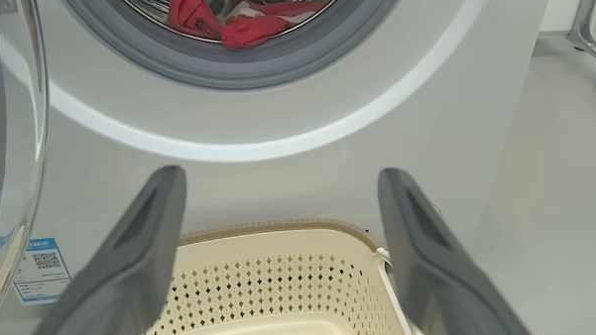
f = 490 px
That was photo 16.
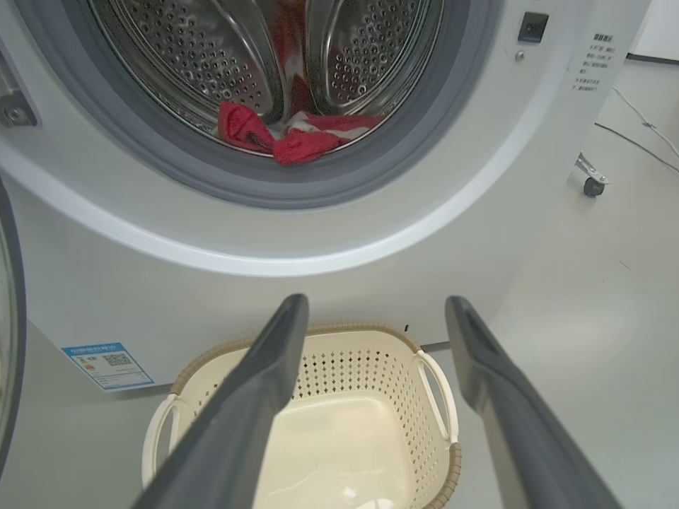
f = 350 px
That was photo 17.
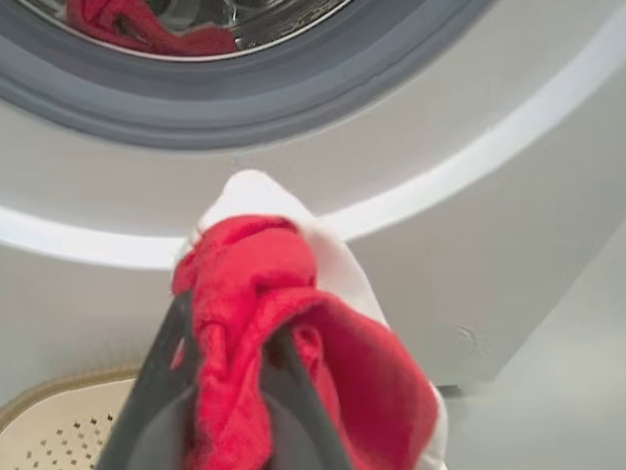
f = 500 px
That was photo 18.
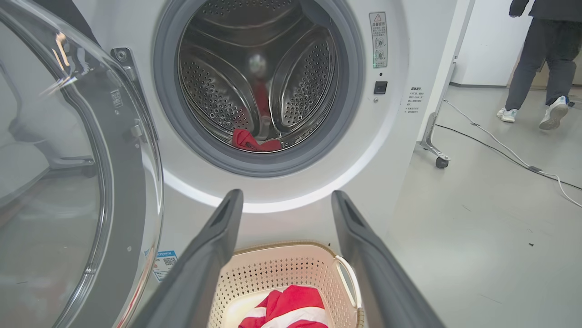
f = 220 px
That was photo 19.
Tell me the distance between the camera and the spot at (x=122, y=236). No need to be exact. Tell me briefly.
Roughly 25cm from the viewpoint.
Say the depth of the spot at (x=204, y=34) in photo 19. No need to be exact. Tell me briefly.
57cm.
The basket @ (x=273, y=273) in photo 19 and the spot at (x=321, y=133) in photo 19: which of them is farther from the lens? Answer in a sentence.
The basket @ (x=273, y=273) in photo 19 is deeper.
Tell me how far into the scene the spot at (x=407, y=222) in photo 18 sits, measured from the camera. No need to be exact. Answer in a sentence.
That's 30cm.
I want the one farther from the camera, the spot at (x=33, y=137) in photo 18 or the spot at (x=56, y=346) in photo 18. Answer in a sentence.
My answer is the spot at (x=56, y=346) in photo 18.
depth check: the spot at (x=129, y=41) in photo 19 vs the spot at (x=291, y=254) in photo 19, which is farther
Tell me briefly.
Farther: the spot at (x=291, y=254) in photo 19
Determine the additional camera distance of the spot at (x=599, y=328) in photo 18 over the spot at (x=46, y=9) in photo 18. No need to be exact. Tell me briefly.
Roughly 36cm.
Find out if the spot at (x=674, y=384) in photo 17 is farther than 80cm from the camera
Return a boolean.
False
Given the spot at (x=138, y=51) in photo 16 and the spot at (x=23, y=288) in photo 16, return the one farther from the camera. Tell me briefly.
The spot at (x=23, y=288) in photo 16, I'd say.
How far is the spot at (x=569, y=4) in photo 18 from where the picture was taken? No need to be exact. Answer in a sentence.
The spot at (x=569, y=4) in photo 18 sits about 24cm away.
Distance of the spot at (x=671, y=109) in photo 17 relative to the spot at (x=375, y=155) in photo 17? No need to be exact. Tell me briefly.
~208cm
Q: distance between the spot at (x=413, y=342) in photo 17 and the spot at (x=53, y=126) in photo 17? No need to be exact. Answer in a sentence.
I'd say 37cm.
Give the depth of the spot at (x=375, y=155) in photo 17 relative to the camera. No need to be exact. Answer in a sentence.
It's about 31cm away.
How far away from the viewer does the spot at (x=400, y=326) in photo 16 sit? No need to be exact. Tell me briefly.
Approximately 45cm.
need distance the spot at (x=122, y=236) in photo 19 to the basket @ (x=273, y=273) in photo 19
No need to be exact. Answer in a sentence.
I'd say 32cm.
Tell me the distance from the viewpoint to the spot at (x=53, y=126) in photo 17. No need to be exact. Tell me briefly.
Roughly 26cm from the viewpoint.
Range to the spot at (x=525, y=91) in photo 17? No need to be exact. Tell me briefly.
Around 28cm.
